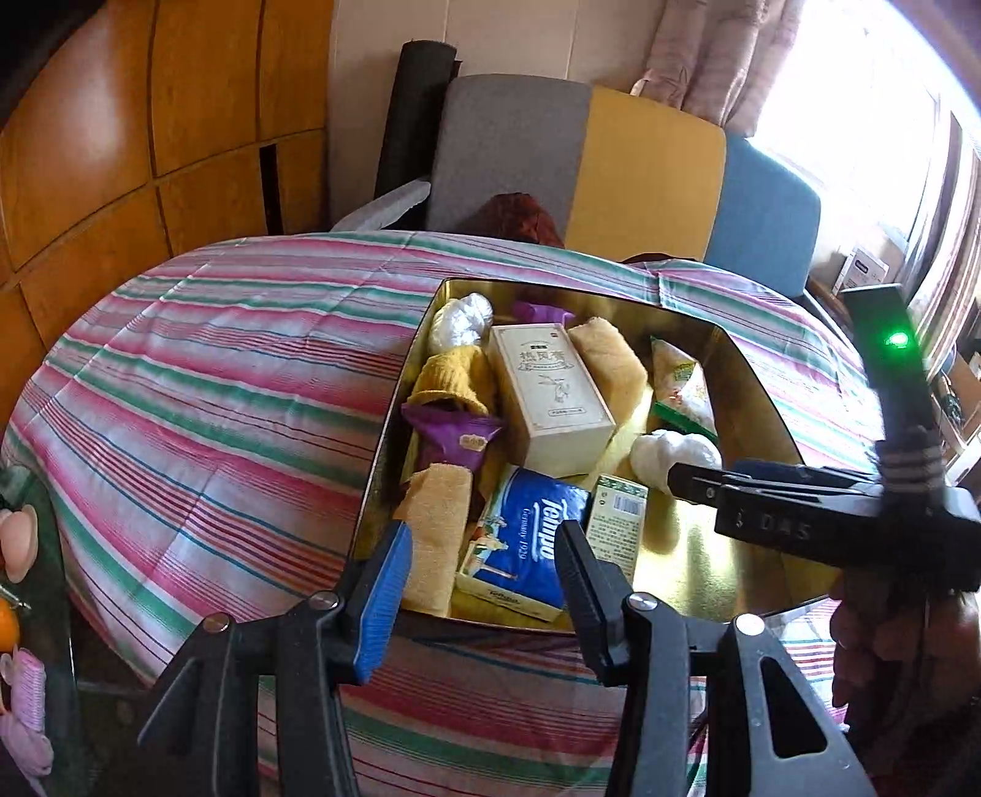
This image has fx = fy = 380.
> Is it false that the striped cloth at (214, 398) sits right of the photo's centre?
yes
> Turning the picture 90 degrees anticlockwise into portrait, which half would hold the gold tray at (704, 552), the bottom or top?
top
